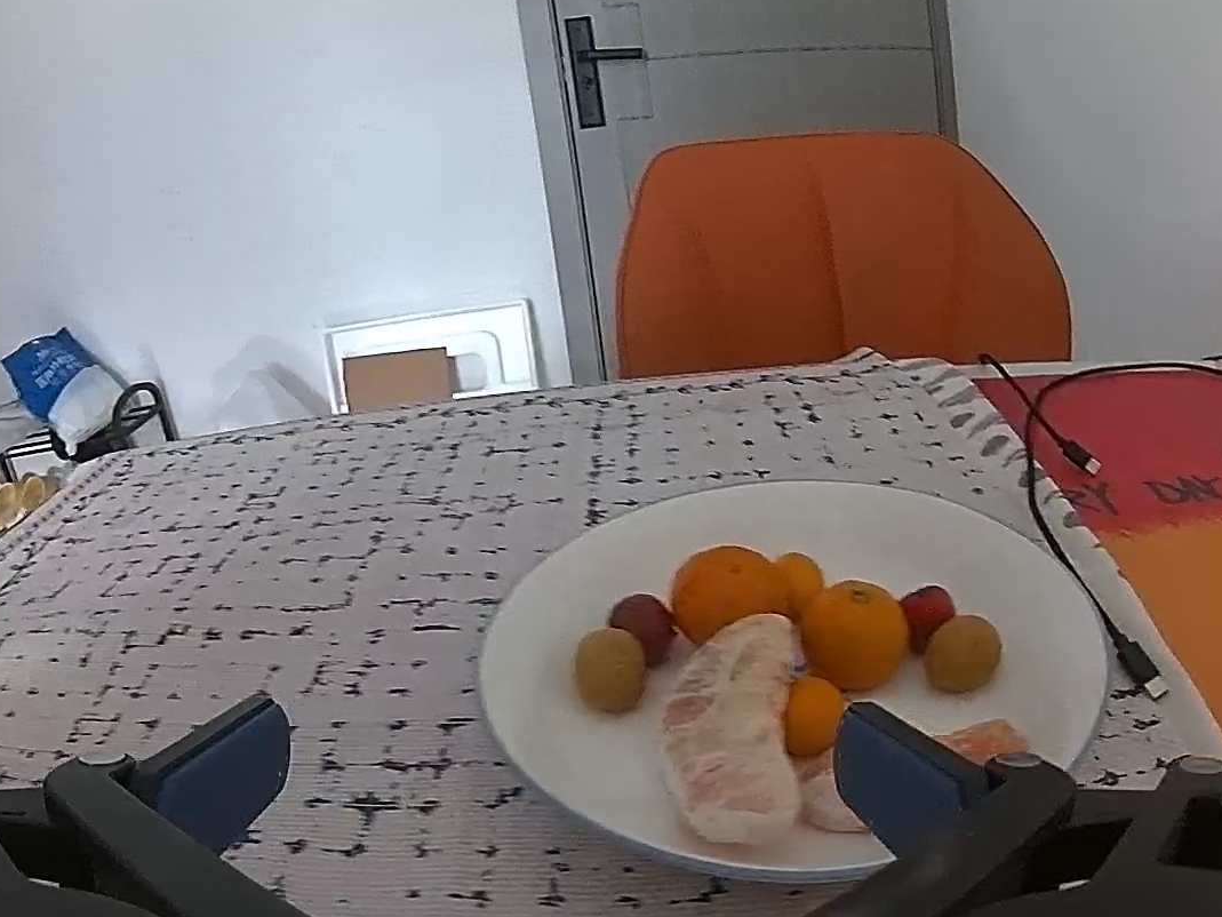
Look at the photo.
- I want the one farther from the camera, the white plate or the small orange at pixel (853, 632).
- The white plate
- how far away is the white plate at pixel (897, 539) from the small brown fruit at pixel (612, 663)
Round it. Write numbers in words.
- Five inches
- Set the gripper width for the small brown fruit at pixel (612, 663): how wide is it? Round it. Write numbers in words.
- One inch
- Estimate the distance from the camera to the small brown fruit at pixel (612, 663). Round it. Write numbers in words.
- Eleven inches
